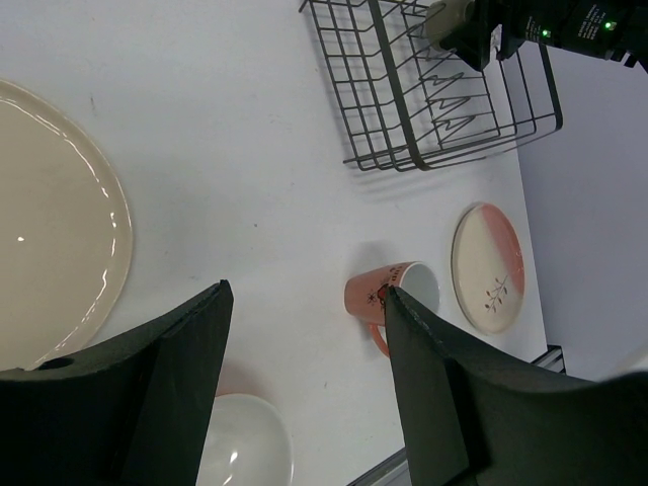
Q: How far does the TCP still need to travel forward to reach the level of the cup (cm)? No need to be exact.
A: 14
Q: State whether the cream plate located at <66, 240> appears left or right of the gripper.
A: left
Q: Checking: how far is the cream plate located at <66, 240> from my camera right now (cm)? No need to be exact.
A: 27
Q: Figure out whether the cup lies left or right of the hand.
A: right
